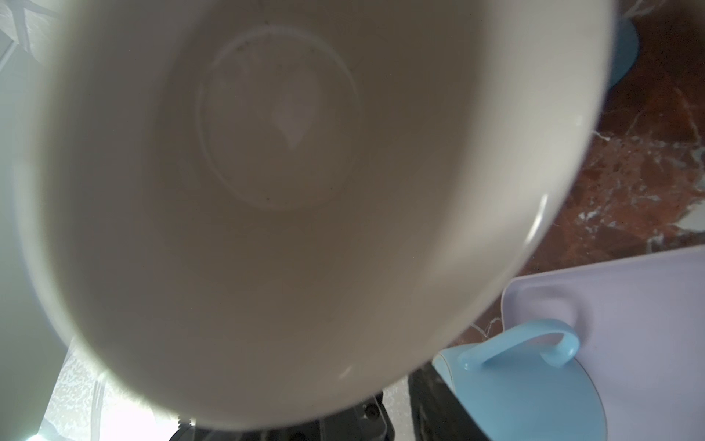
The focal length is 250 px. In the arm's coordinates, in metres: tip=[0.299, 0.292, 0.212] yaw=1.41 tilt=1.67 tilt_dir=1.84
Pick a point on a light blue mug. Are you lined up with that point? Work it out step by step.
Light blue mug: pixel (534, 381)
Where the gripper would land if lowered straight down: right of the picture
Gap right in the picture ≈ 0.026 m (as if seen from straight overhead; perspective puts the point's pixel left of the landing spot)
Gap up in the picture ≈ 0.119 m
Picture right, in the arm's axes = (cos(yaw), sin(yaw)) = (cos(1.41), sin(1.41)) = (0.160, 0.987)
Picture up, in the arm's axes = (-sin(yaw), cos(yaw)) = (-0.987, 0.160)
Move = gap right × picture right + gap up × picture up = 0.026 × (0.160, 0.987) + 0.119 × (-0.987, 0.160) = (-0.113, 0.045) m
New position = tip + move = (0.299, 0.292) + (-0.113, 0.045) = (0.186, 0.337) m
Distance to move = √((-0.113)² + 0.045²) = 0.122 m
Lined up (within 0.02 m)? 0.122 ≥ 0.02, so no
